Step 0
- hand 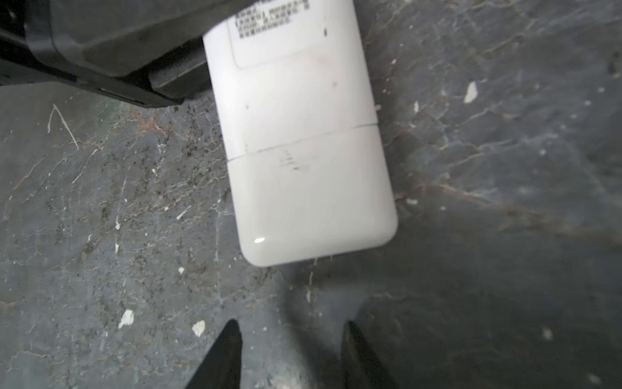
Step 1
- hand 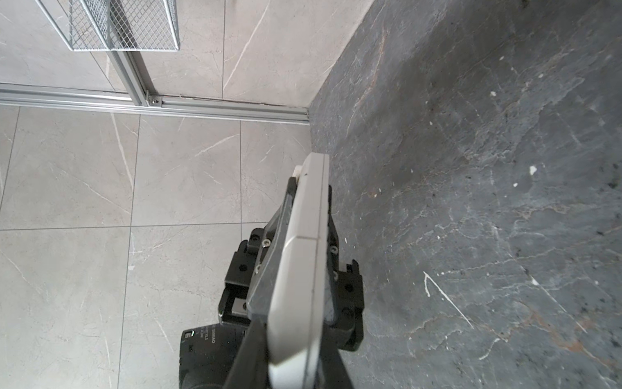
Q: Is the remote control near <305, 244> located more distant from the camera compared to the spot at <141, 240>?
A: No.
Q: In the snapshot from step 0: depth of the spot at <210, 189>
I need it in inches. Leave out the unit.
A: 5.4
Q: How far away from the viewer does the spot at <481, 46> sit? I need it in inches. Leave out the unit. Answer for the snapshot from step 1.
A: 9.9
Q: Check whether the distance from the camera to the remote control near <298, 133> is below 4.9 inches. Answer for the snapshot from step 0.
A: Yes.
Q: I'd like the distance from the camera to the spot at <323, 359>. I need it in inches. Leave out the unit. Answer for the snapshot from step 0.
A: 4.2
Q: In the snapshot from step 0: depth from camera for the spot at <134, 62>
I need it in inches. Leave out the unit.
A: 3.4
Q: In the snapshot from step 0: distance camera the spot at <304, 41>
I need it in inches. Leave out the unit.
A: 3.4
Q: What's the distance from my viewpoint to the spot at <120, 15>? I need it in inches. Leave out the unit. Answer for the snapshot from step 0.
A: 2.9
